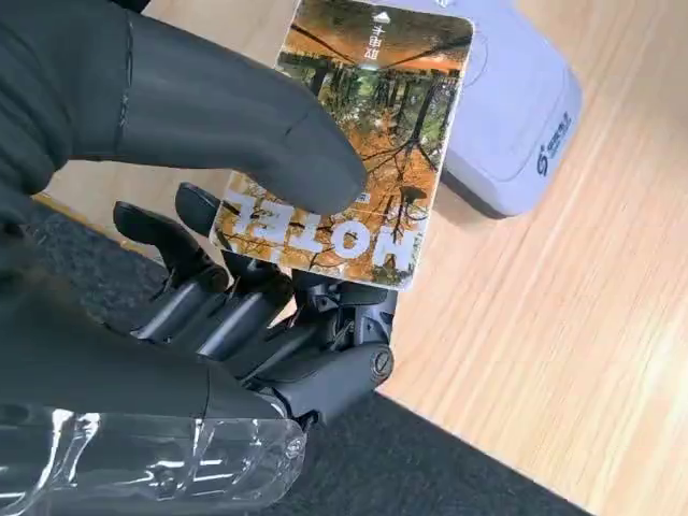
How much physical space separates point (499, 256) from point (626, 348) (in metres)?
0.095

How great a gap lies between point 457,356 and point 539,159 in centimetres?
9.4

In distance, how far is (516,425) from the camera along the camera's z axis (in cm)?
22.1

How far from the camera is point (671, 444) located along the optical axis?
252 millimetres

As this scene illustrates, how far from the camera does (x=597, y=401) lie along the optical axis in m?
0.237

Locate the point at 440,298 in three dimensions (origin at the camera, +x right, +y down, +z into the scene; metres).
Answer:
(0.044, 0.018, 0.212)

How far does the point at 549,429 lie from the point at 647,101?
188mm

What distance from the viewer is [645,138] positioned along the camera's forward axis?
254 millimetres

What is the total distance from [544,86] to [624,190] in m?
0.091

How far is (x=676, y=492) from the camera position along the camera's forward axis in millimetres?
252

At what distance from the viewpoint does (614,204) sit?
9.65 inches

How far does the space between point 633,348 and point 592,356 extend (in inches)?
1.13

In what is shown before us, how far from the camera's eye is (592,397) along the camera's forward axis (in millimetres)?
236

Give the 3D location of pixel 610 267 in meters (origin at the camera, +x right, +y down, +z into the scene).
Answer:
(0.141, 0.005, 0.243)

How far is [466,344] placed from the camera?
0.215 meters

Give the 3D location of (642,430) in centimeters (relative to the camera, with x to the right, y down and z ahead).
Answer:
(16.2, 9.4, 24.6)

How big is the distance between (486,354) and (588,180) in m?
0.108

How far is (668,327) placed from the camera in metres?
0.254
